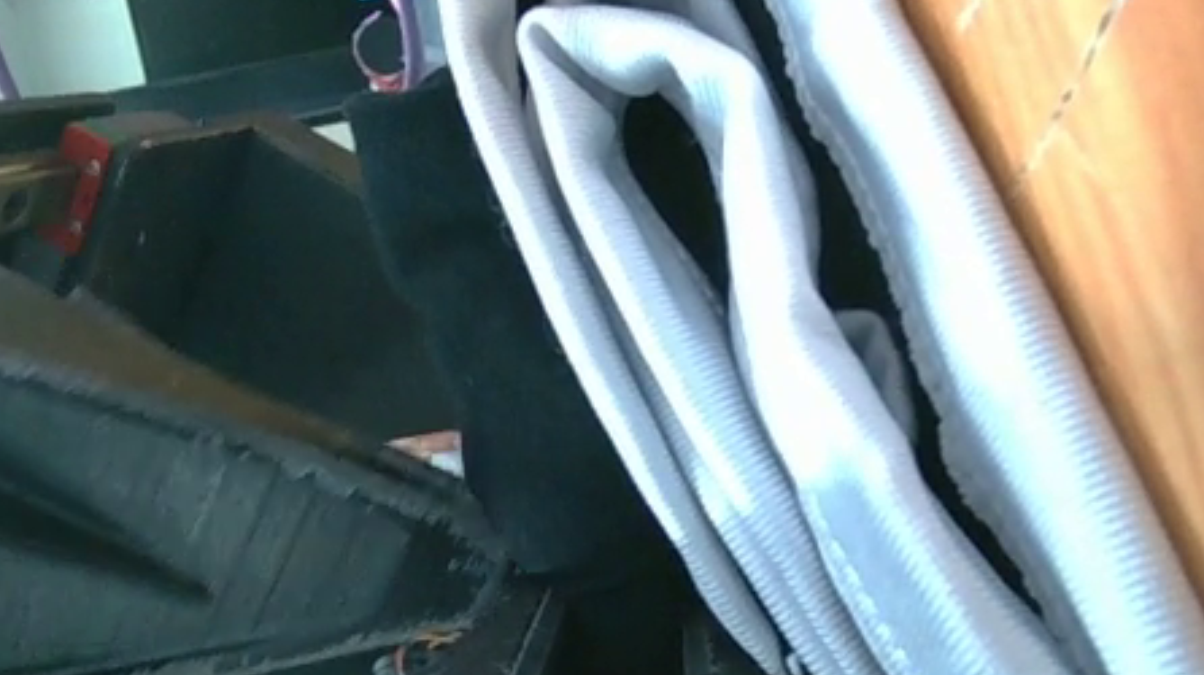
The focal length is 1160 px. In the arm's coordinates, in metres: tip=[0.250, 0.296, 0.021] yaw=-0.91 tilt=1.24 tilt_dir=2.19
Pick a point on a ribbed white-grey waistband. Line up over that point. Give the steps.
Ribbed white-grey waistband: pixel (816, 425)
Where the gripper would land: (632, 584)
Error right in the image ~ 0.036 m
Error up in the image ~ 0.064 m
Image right, in the arm's axes = (cos(yaw), sin(yaw)) = (cos(-0.91), sin(-0.91)) = (0.614, -0.790)
Image up, in the arm's axes = (-sin(yaw), cos(yaw)) = (0.790, 0.614)
Move = error right * image right + error up * image up = 0.036 * (0.614, -0.790) + 0.064 * (0.790, 0.614) = (0.073, 0.011) m
New position = tip + move = (0.250, 0.296) + (0.073, 0.011) = (0.323, 0.307) m
Distance to move = sqrt(0.073**2 + 0.011**2) = 0.074 m
Lined up to begin with (within 0.02 m)? 0.074 >= 0.02, so no
